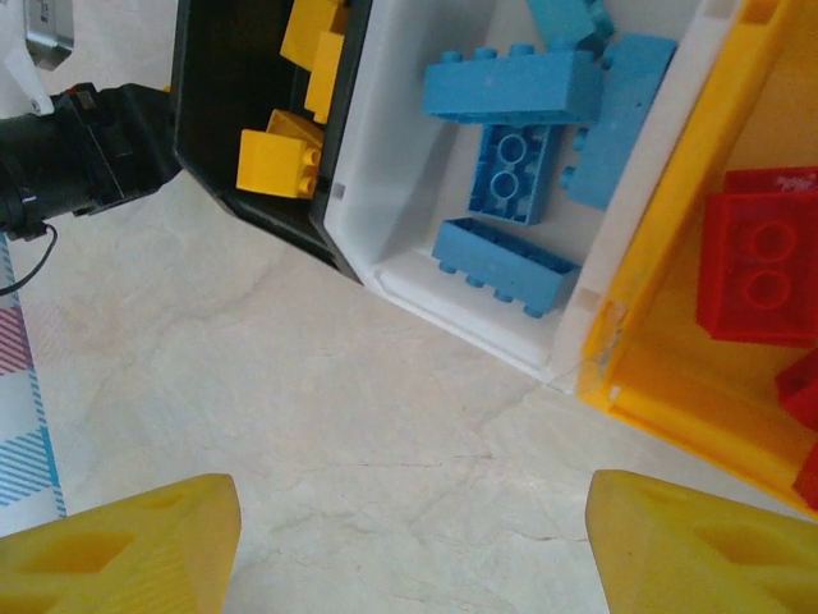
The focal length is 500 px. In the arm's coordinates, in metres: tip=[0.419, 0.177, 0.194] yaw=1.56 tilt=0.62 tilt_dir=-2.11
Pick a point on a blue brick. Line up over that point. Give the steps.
Blue brick: pixel (524, 274)
Spot straight below the gripper: (564, 361)
Offset right in the picture ≈ -0.027 m
Offset up in the picture ≈ 0.028 m
Picture right, in the arm's axes = (cos(yaw), sin(yaw)) = (cos(1.56), sin(1.56)) = (0.011, 1.000)
Picture up, in the arm's axes = (-sin(yaw), cos(yaw)) = (-1.000, 0.011)
Move = offset right * picture right + offset up * picture up = -0.027 * (0.011, 1.000) + 0.028 * (-1.000, 0.011) = (-0.028, -0.027) m
Target = tip + move = (0.419, 0.177) + (-0.028, -0.027) = (0.391, 0.150) m
Length of the move = sqrt((-0.028)^2 + (-0.027)^2) = 0.039 m
Lined up already (within 0.02 m)? 0.039 >= 0.02, so no
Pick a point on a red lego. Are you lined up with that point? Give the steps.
Red lego: pixel (759, 242)
Spot straight below the gripper: (564, 361)
Offset right in the picture ≈ 0.057 m
Offset up in the picture ≈ 0.043 m
Picture right, in the arm's axes = (cos(yaw), sin(yaw)) = (cos(1.56), sin(1.56)) = (0.011, 1.000)
Picture up, in the arm's axes = (-sin(yaw), cos(yaw)) = (-1.000, 0.011)
Move = offset right * picture right + offset up * picture up = 0.057 * (0.011, 1.000) + 0.043 * (-1.000, 0.011) = (-0.042, 0.057) m
Target = tip + move = (0.419, 0.177) + (-0.042, 0.057) = (0.377, 0.234) m
Length of the move = sqrt((-0.042)^2 + 0.057^2) = 0.071 m
Lined up (within 0.02 m)? 0.071 >= 0.02, so no
